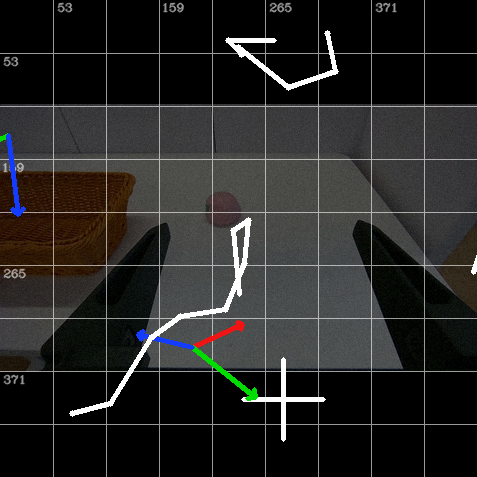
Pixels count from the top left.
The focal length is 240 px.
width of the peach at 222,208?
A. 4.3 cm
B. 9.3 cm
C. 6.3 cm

C

